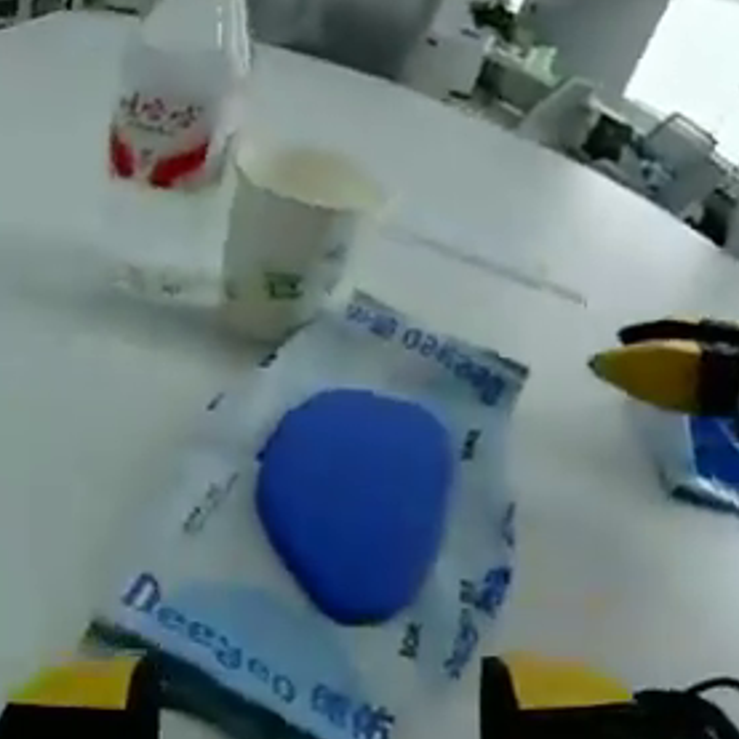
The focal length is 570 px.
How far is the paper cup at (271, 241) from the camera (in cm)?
26.6
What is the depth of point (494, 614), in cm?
20.0
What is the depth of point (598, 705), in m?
0.080
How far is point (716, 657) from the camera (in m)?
0.207
